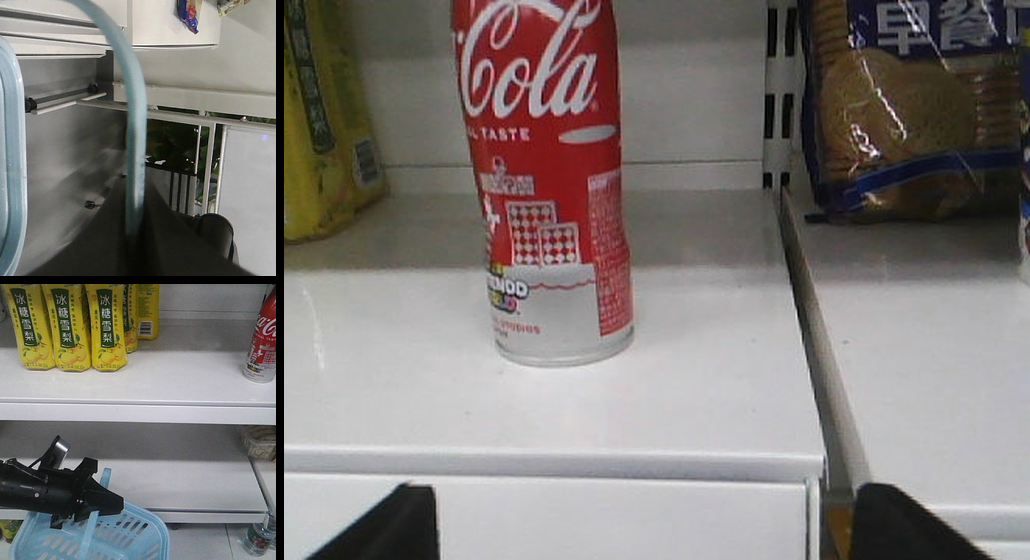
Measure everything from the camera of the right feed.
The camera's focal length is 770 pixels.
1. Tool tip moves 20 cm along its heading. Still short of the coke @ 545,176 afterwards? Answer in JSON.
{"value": false}
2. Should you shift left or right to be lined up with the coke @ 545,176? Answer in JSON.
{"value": "left"}
